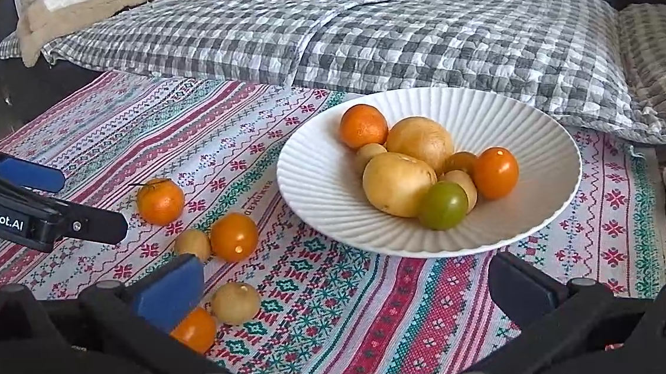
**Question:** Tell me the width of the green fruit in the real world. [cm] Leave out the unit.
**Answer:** 2.9

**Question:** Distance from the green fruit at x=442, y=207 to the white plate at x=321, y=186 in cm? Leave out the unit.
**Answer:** 8.9

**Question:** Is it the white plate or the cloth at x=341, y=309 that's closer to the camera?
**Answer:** cloth

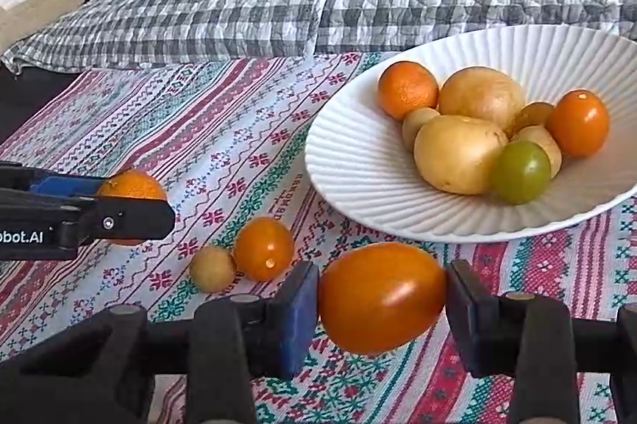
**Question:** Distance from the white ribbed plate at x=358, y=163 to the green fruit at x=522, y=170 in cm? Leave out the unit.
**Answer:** 9.9

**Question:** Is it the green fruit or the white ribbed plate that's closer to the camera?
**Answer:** green fruit

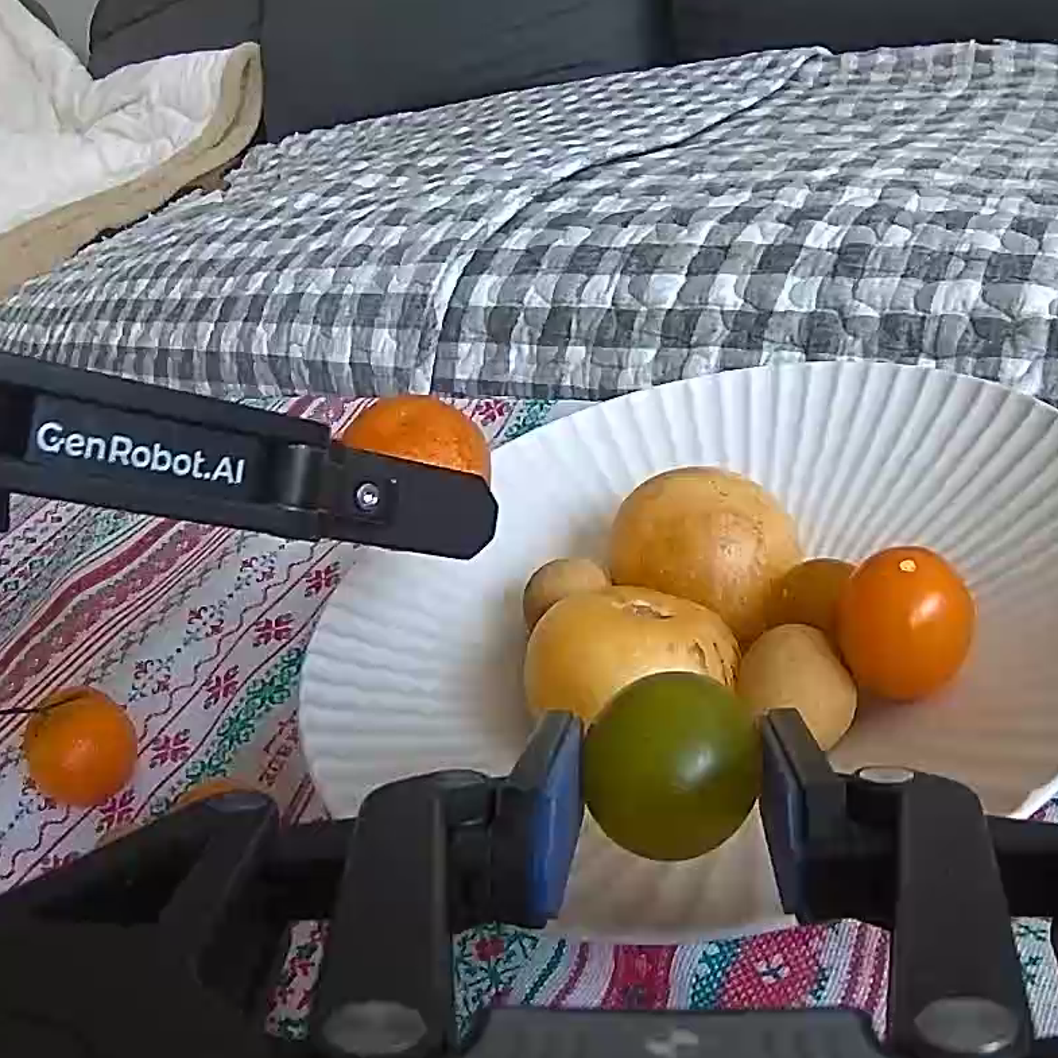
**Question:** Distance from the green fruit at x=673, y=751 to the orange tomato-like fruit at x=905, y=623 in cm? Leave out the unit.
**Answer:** 9.1

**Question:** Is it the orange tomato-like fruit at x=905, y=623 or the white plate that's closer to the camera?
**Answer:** orange tomato-like fruit

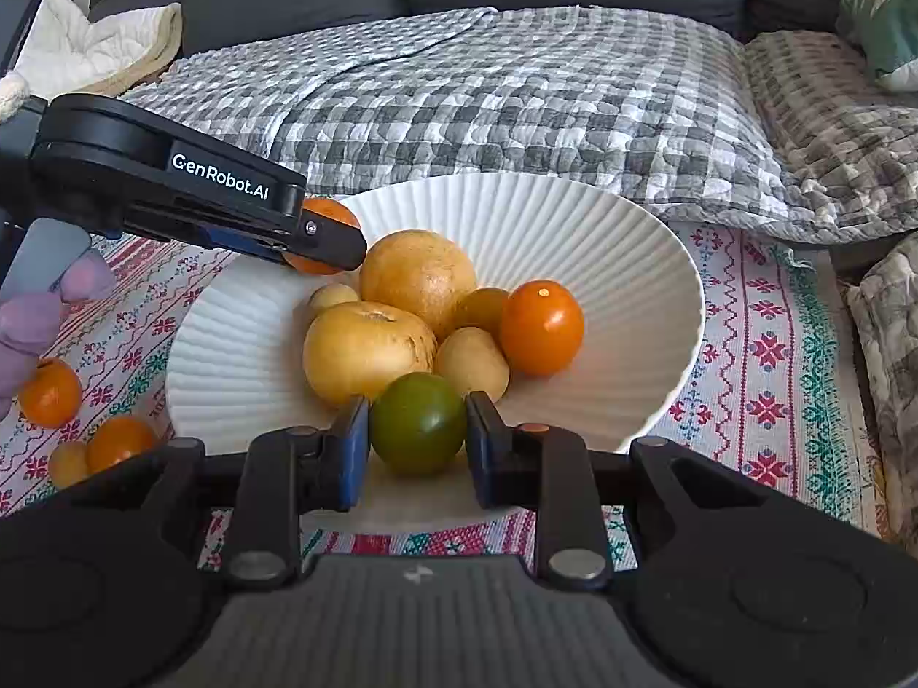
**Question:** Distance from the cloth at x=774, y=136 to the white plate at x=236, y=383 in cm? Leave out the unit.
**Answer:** 39.0

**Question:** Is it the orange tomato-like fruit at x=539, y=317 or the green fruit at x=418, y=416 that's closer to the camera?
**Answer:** green fruit

